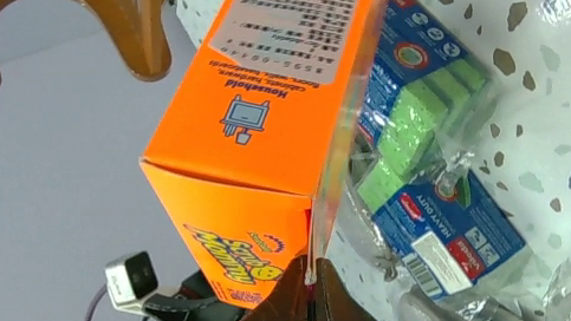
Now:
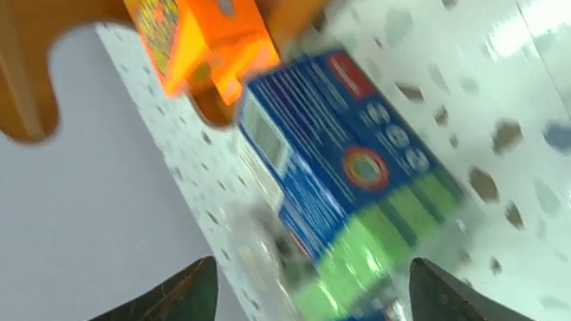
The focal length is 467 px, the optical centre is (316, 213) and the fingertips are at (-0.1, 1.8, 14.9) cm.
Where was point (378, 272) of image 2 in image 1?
[423, 129]
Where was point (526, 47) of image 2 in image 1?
out of view
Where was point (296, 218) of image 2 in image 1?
[363, 111]
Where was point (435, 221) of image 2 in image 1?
[467, 91]
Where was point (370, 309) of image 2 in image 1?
[421, 180]
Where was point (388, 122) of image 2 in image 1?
[427, 24]
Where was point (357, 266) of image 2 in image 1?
[408, 130]
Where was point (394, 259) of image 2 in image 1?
[434, 114]
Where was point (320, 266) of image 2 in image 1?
[379, 142]
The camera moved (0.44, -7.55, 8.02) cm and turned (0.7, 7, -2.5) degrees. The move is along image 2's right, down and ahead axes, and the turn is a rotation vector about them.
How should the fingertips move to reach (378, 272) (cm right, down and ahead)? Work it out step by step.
Same point in image 1: (423, 129)
Lens distortion: small
With the camera's turn undone = (423, 129) rotated by (-0.7, -7, 2.5) degrees = (367, 140)
Parallax in y = 140 - 272 = -132 px
Pixels from centre = 140 - 213 = -73 px
Depth = (focal length * move down - pixels from centre * move ahead) / parallax = (467 * (-7.55) - (-73) * 8.02) / (-132) = (-3525.85 - (-585.46)) / (-132) = -2940.39 / (-132) = 22.3 cm
Right of the camera = (x - centre x) * depth / focal length = (378 - 316) * 22.3 / 467 = 3.0 cm
Down from the camera = (y - centre y) * depth / focal length = (272 - 213) * 22.3 / 467 = 2.8 cm
From the fingertips = (right, down, depth) - fingertips = (3.0, 2.8, 22.3) - (-0.1, 1.8, 14.9) = (3.1, 1.0, 7.4) cm
Between the fingers? no
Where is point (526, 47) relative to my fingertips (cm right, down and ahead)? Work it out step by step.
Same point in image 1: out of view, so can't triangulate
Depth by eye ~ 18.1 cm
Right of the camera = (x - centre x) * depth / focal length = (526 - 316) * 18.1 / 467 = 8.1 cm
Down from the camera = (y - centre y) * depth / focal length = (47 - 213) * 18.1 / 467 = -6.4 cm
From the fingertips = (right, down, depth) - fingertips = (8.1, -6.4, 18.1) - (-0.1, 1.8, 14.9) = (8.2, -8.2, 3.2) cm
Between the fingers? no
